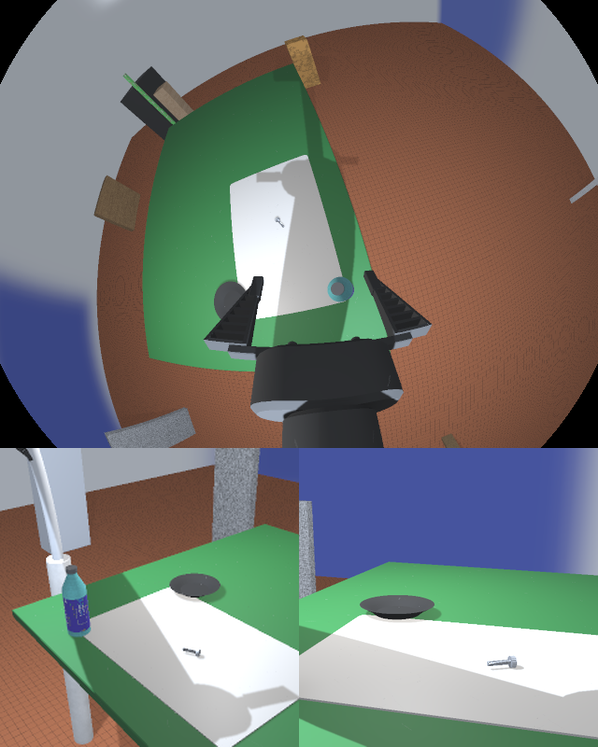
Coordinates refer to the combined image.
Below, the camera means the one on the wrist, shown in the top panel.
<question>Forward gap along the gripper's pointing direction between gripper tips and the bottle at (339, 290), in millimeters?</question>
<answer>Estimated 198mm.</answer>
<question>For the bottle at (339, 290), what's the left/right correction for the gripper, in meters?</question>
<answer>Looks like 0.079m to the right.</answer>
